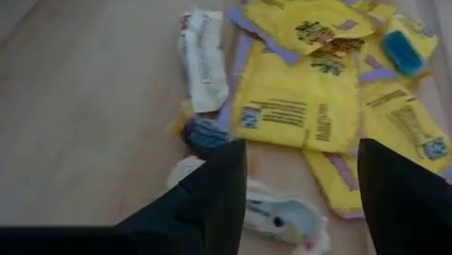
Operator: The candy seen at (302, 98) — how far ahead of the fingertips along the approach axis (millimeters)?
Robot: 83 mm.
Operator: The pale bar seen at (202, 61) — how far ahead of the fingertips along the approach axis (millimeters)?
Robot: 93 mm.
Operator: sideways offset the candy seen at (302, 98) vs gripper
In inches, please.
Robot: Best guess: 0.5 in to the right.
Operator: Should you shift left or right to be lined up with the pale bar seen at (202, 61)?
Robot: It's left for the pale bar seen at (202, 61).
